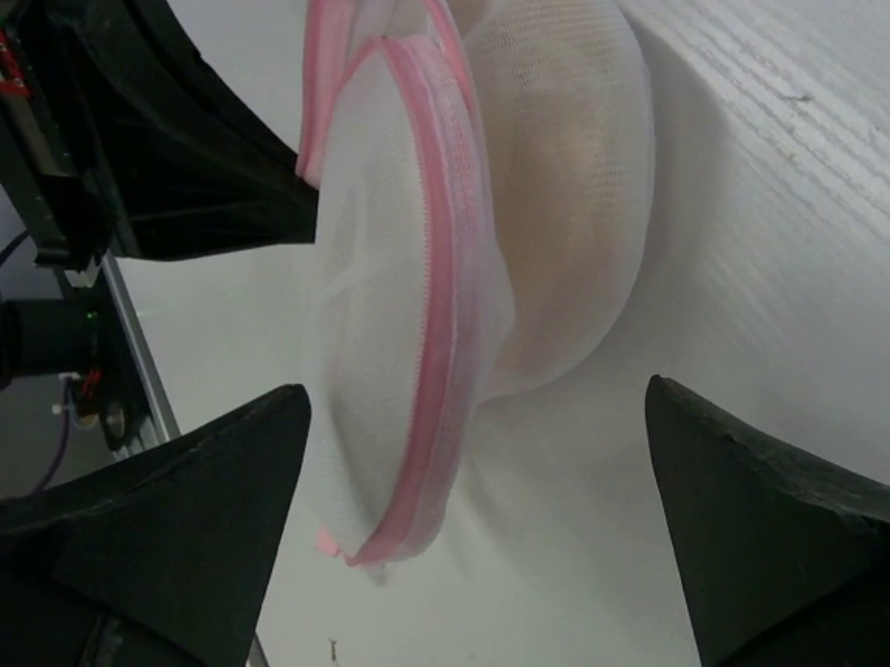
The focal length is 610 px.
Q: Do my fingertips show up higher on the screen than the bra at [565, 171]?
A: No.
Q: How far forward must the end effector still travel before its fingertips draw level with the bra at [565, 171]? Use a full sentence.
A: To be level with the bra at [565, 171], the gripper must still advance 6.3 cm.
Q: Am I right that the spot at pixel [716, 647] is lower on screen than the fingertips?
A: Yes.
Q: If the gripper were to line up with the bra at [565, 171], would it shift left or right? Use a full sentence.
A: In this image, the bra at [565, 171] sits on the gripper's right.
